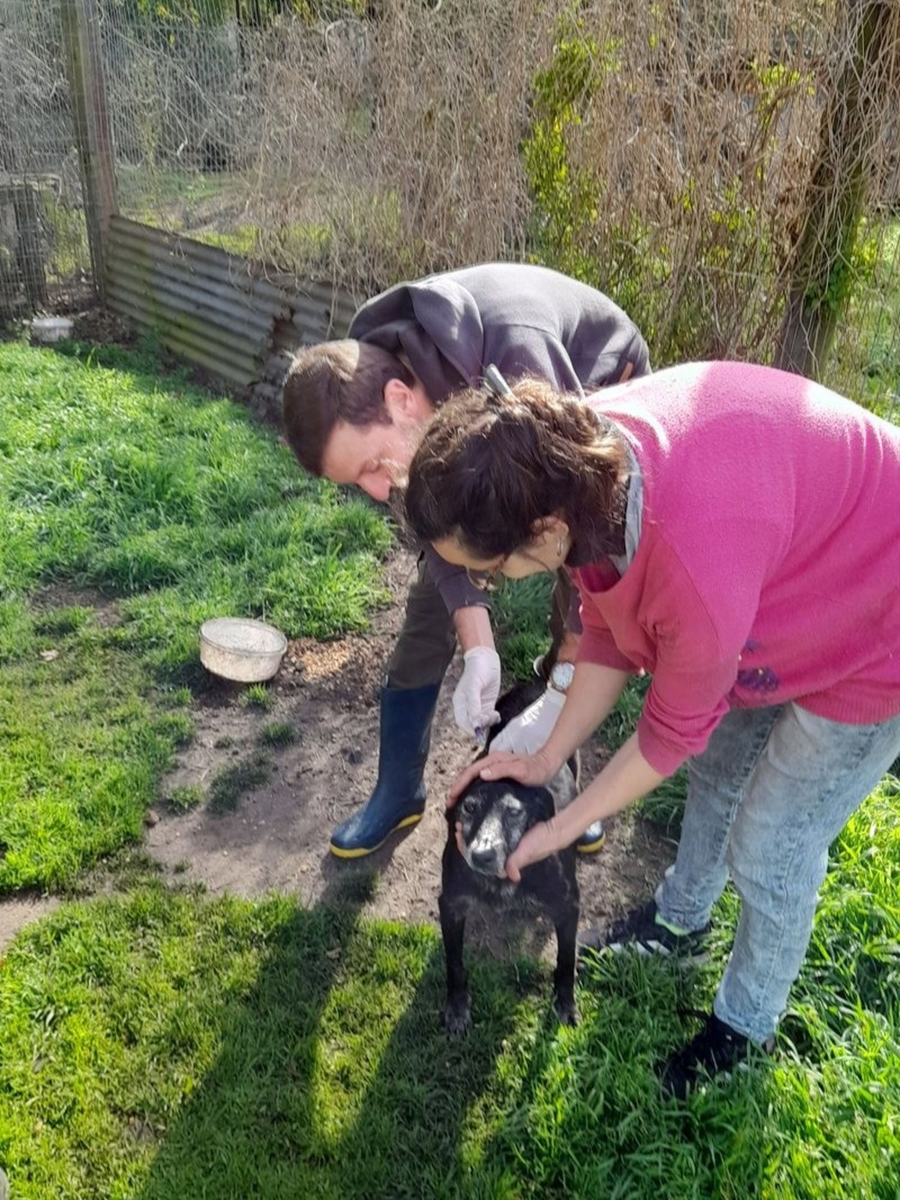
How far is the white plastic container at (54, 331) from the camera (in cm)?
821.9
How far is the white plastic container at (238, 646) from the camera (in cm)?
395.7
